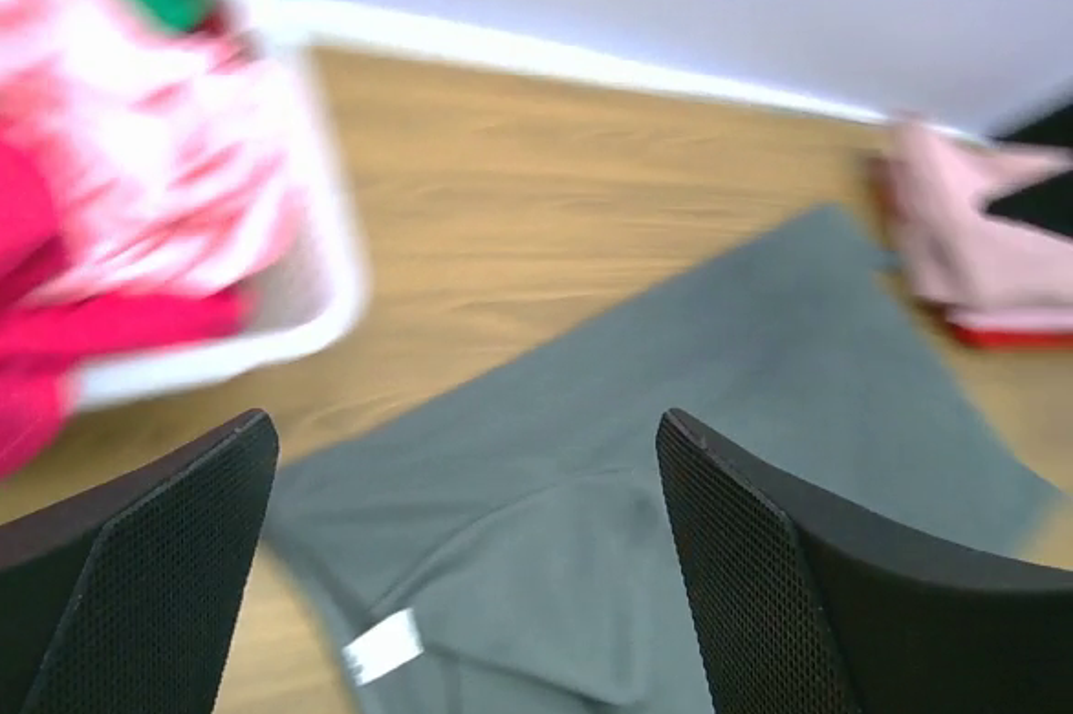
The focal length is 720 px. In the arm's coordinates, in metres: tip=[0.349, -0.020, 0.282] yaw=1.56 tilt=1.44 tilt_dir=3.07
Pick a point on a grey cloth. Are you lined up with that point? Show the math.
Grey cloth: at (500, 511)
Spot straight below the gripper: (291, 627)
Offset right in the image: about 0.111 m
Offset up in the image: about 0.070 m
Image right, in the arm's axes = (cos(yaw), sin(yaw)) = (cos(1.56), sin(1.56)) = (0.011, 1.000)
Image up, in the arm's axes = (-sin(yaw), cos(yaw)) = (-1.000, 0.011)
Move = offset right * image right + offset up * image up = 0.111 * (0.011, 1.000) + 0.070 * (-1.000, 0.011) = (-0.069, 0.112) m
New position = tip + move = (0.349, -0.020) + (-0.069, 0.112) = (0.280, 0.092) m
Length of the move = sqrt((-0.069)^2 + 0.112^2) = 0.132 m
Lined up (within 0.02 m)? 0.132 >= 0.02, so no
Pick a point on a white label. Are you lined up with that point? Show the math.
White label: at (390, 643)
Spot straight below the gripper: (291, 627)
Offset right in the image: about 0.051 m
Offset up in the image: about -0.004 m
Image right, in the arm's axes = (cos(yaw), sin(yaw)) = (cos(1.56), sin(1.56)) = (0.011, 1.000)
Image up, in the arm's axes = (-sin(yaw), cos(yaw)) = (-1.000, 0.011)
Move = offset right * image right + offset up * image up = 0.051 * (0.011, 1.000) + (-0.004) * (-1.000, 0.011) = (0.005, 0.051) m
New position = tip + move = (0.349, -0.020) + (0.005, 0.051) = (0.354, 0.031) m
Length of the move = sqrt(0.005^2 + 0.051^2) = 0.051 m
Lined up (within 0.02 m)? 0.051 >= 0.02, so no
